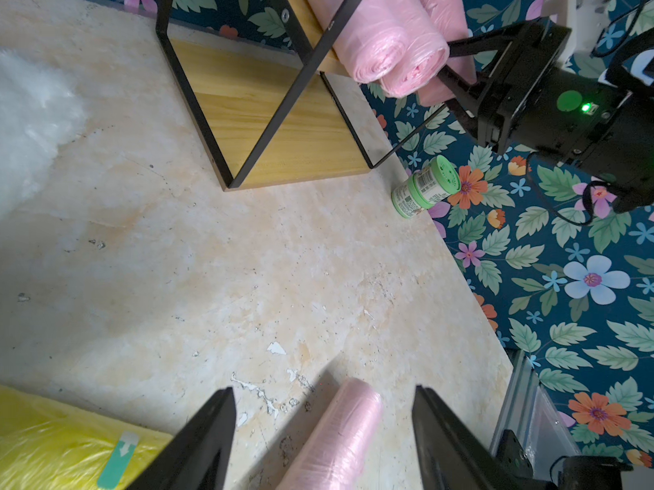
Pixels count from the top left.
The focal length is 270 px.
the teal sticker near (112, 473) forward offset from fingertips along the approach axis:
0.7 in
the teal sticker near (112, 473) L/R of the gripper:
left
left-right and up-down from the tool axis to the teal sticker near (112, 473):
left by 4.6 in, then down by 3.2 in
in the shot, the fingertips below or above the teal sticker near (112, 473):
above
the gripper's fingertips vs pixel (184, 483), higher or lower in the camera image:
higher
